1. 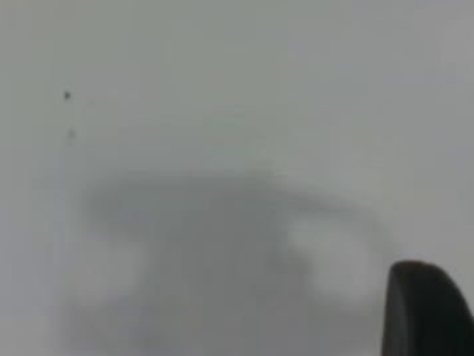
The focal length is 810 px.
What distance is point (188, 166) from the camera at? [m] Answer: 0.427 m
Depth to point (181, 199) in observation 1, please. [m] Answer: 0.426 m
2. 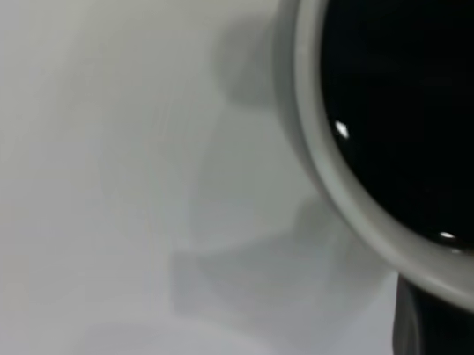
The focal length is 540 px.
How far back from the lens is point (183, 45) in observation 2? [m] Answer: 0.190 m
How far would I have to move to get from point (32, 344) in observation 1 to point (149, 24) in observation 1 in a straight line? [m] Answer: 0.179 m
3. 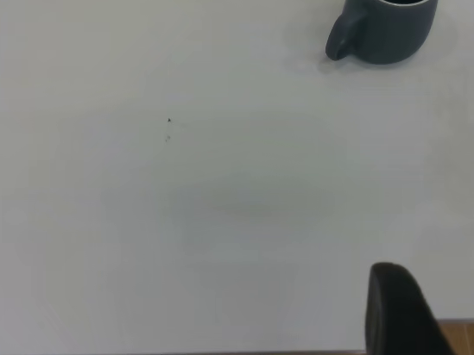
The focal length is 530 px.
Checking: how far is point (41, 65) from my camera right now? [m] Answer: 0.599 m
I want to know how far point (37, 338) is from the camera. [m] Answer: 0.468 m
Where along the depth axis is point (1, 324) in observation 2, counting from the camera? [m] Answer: 0.223 m
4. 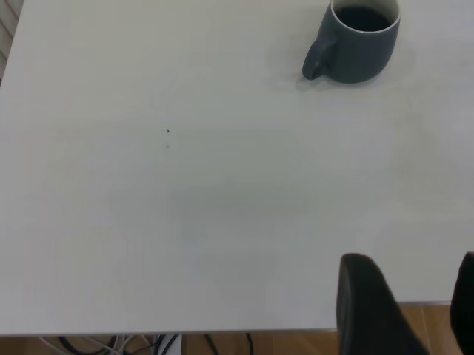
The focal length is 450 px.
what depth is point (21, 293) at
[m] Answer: 0.474 m
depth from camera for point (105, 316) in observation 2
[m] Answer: 0.215 m
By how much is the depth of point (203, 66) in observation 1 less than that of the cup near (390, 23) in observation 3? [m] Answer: 0.085 m
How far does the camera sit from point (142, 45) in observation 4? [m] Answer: 0.616 m
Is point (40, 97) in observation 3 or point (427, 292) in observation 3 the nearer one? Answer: Point (427, 292) in observation 3
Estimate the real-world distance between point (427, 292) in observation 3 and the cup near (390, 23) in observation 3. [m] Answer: 0.258 m
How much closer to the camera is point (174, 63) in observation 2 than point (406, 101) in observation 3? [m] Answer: 0.366 m
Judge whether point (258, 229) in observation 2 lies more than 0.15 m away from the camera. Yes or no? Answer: Yes
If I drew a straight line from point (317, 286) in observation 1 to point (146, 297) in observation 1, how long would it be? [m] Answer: 0.088 m
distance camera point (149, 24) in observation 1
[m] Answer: 0.432 m
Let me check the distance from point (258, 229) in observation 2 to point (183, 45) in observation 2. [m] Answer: 0.071 m
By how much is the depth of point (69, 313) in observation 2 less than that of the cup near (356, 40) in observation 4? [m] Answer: 0.292 m
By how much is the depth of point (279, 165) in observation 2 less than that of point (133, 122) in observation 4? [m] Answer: 0.371 m
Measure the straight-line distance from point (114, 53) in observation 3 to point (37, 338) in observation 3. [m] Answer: 0.313 m
